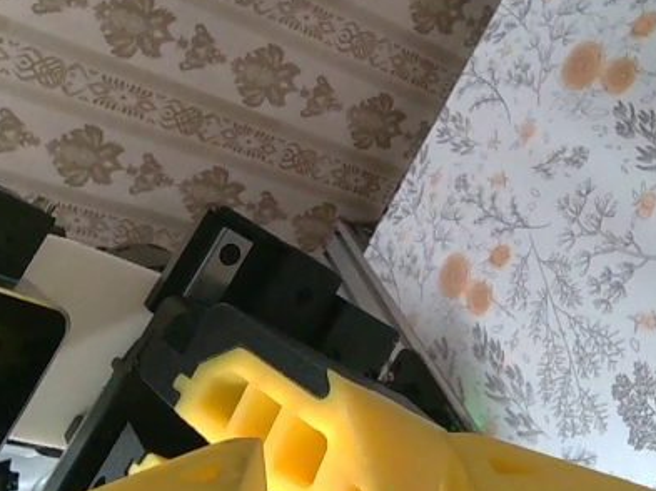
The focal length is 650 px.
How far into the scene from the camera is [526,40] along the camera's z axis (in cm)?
56.2

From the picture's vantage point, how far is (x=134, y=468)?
15.1 cm

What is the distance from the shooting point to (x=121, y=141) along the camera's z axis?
0.649 metres

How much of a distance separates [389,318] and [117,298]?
0.484 m

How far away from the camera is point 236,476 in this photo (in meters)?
0.078

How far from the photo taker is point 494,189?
55.3 centimetres

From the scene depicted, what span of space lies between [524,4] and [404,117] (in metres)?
0.194

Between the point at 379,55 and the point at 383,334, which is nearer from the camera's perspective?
the point at 383,334

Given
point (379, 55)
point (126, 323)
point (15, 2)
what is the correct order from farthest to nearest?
point (379, 55)
point (15, 2)
point (126, 323)

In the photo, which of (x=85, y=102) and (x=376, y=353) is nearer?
(x=376, y=353)

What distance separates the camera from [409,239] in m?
0.646

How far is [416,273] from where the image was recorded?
622mm

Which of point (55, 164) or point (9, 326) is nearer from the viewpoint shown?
point (9, 326)

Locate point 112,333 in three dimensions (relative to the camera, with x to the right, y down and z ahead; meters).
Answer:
(-0.054, 0.022, 0.167)

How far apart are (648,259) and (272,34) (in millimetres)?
408

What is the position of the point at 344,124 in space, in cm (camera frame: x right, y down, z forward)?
(1.9, -13.3, 71.2)

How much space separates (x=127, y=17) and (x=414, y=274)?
358mm

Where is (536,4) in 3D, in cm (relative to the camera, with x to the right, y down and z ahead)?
(18.5, -21.4, 56.2)

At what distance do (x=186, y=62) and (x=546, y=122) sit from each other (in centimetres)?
34.2

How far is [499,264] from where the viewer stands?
527mm

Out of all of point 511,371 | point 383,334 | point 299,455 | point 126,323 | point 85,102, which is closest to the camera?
point 299,455

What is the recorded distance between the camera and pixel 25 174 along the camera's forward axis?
2.091ft

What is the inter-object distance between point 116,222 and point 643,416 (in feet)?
1.728
